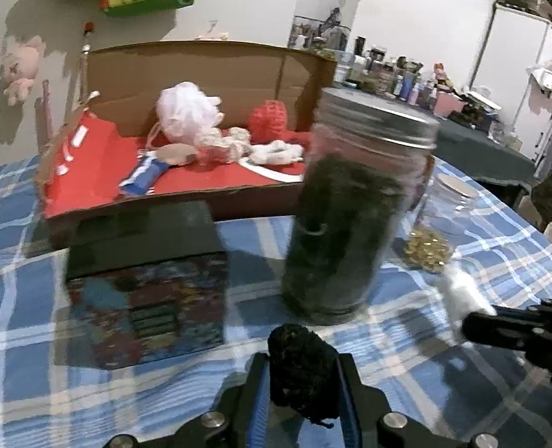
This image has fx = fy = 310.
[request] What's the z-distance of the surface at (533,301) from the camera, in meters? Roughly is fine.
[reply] 0.23 m
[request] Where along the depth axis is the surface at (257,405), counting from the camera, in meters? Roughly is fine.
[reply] 0.08 m
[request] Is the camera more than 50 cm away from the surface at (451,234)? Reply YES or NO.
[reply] NO
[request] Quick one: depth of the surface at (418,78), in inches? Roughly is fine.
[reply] 52 in
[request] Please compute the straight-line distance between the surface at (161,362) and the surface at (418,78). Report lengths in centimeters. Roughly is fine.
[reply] 162 cm
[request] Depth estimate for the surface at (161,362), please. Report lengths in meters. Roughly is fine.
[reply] 0.14 m
